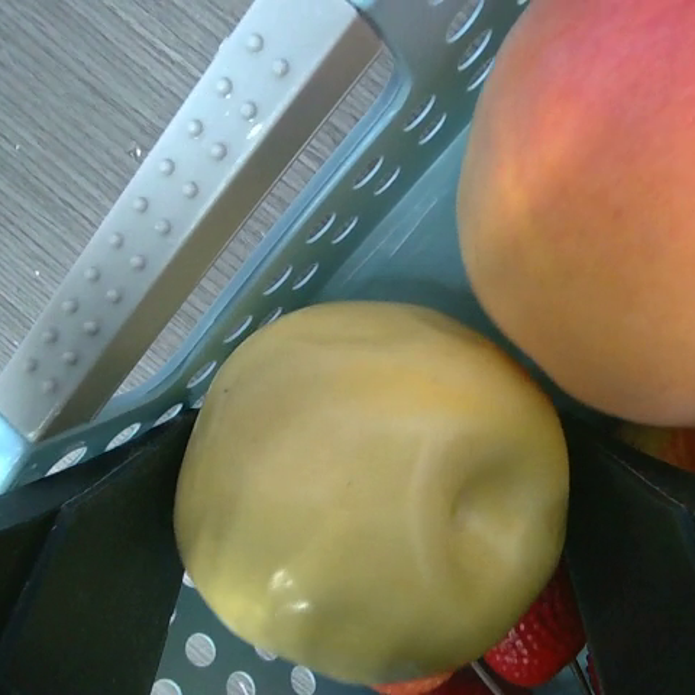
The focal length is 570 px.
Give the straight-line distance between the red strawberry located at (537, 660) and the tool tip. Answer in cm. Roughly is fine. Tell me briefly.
Estimated at 7 centimeters.
